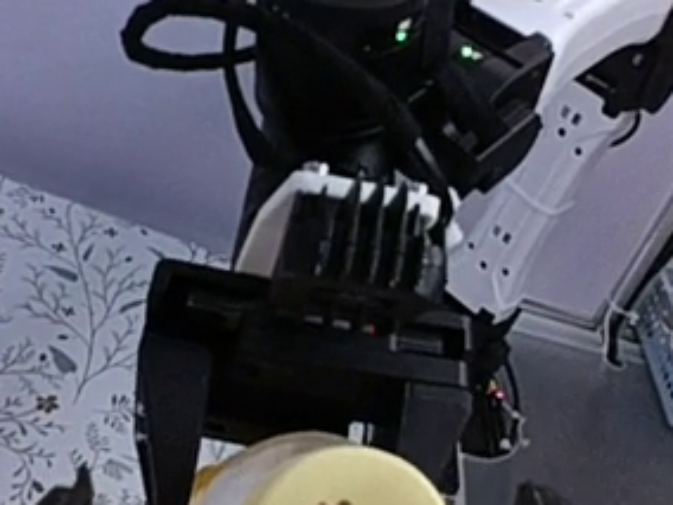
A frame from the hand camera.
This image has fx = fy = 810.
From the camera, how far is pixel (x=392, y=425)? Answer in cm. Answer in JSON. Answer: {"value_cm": 23.3}
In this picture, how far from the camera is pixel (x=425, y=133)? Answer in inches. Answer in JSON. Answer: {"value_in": 12.3}
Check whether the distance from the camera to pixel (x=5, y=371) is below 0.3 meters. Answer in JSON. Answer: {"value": false}
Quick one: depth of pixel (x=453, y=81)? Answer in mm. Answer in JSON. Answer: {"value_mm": 307}
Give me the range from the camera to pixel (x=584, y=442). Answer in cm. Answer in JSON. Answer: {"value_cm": 77.0}
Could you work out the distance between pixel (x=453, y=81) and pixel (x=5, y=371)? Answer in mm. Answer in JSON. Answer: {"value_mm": 461}
